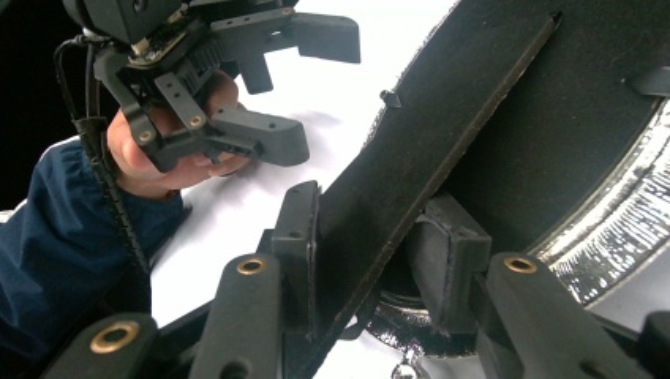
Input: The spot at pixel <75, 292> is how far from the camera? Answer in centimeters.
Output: 28.9
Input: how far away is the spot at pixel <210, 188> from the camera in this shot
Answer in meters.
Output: 0.305
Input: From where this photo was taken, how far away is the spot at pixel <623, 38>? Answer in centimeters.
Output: 10.2
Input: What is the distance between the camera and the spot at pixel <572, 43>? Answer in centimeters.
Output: 10.0
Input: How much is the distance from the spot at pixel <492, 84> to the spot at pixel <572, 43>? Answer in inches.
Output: 1.3
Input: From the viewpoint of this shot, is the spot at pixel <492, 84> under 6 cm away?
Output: No.
